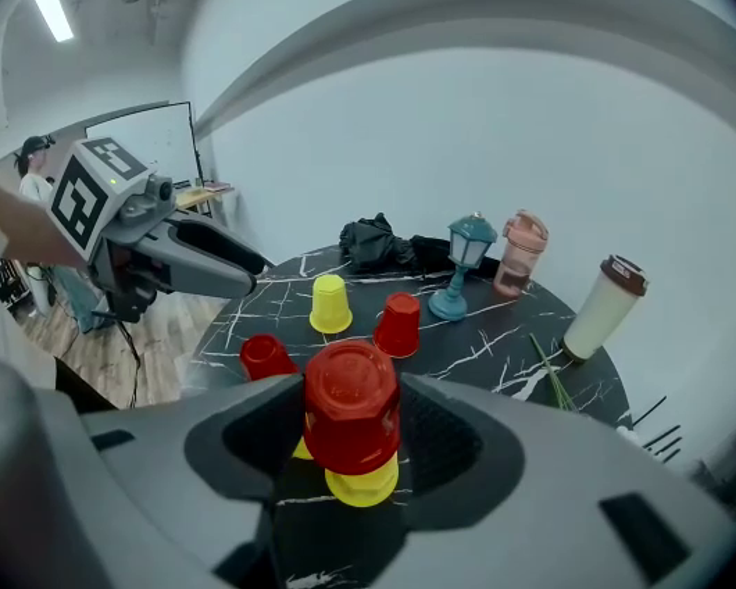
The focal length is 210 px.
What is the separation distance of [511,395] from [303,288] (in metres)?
0.419

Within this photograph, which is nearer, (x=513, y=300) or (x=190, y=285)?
(x=190, y=285)

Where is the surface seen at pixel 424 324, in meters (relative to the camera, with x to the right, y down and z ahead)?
(0.101, 0.054, 0.373)

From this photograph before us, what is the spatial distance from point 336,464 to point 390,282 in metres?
0.381

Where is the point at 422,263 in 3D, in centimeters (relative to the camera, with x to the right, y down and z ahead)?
(13.5, -7.5, 50.2)

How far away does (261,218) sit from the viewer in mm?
1529

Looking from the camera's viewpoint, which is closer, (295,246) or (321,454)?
(321,454)

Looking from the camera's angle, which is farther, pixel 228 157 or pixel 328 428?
pixel 228 157

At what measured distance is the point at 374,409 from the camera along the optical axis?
103 mm

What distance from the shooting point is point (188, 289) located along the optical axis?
0.133 metres

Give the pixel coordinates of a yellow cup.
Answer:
[361,482]

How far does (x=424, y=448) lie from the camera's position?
0.093 m

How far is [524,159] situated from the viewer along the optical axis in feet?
1.355

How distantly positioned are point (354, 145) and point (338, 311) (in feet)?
2.375

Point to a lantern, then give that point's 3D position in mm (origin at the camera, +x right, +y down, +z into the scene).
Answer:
(471,261), at (165, -50, 315)

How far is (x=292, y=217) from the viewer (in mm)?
1222

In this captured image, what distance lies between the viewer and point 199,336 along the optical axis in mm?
1120

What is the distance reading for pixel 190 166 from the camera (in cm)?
159.7

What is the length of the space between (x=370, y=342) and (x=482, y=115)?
0.638 metres
